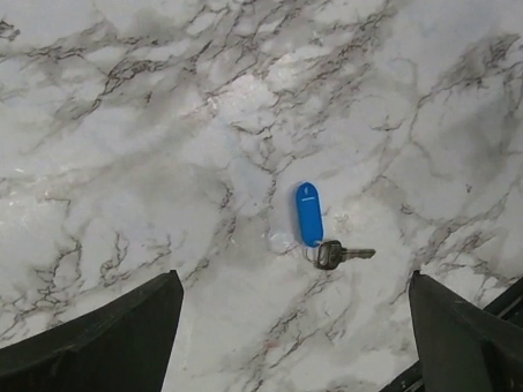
Input: Which horizontal side of the key does the robot's hand occupy in the photo? Answer in JSON.
Output: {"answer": "left"}
Input: Looking at this image, would you say the small blue oblong tag sits more than 120 millimeters from the gripper's fingertips in a direct line? Answer in JSON.
Output: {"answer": true}
